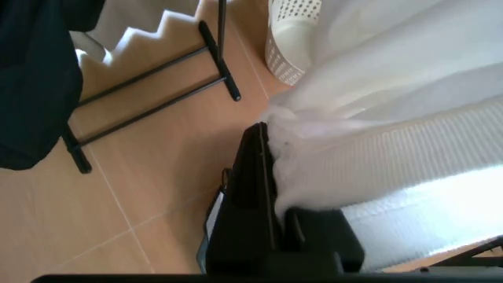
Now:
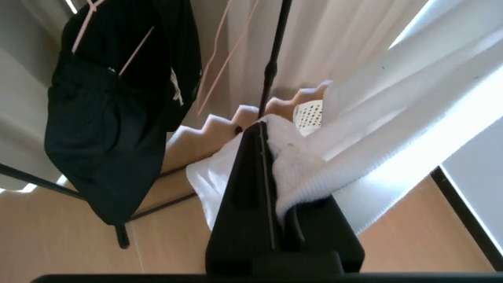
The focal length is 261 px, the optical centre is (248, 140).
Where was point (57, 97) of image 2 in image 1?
out of view
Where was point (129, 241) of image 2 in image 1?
[90, 165]
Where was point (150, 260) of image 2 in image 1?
[118, 182]
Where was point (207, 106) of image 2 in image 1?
out of view
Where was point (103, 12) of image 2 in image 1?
out of view
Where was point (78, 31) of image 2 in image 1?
out of view
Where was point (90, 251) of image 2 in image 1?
[48, 178]
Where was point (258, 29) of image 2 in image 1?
out of view
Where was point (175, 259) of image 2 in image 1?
[146, 178]
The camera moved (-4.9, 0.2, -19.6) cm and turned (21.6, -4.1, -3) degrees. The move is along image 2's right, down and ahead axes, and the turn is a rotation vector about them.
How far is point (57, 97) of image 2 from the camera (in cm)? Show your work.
Same point in image 1: out of view, so can't triangulate
Depth ≈ 40.2 cm
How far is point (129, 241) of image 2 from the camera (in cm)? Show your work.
Same point in image 1: (90, 165)
Lens distortion: small
Corrected for the turn = (90, 165) rotated by (-21.6, 4.1, 3) degrees = (96, 261)
Shift in x = 96 - 129 = -33 px
Pixels from centre = 96 - 248 = -152 px
Depth = (focal length * move right - pixels from centre * move ahead) / shift = (261 * (-4.9) - (-152) * (-19.6)) / (-33) = (-1278.9 - 2979.2) / (-33) = -4258.1 / (-33) = 129.0 cm
